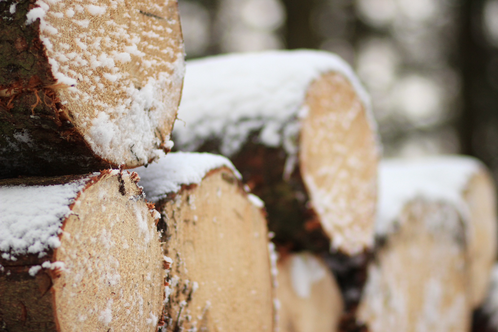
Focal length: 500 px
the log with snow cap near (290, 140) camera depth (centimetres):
72.1
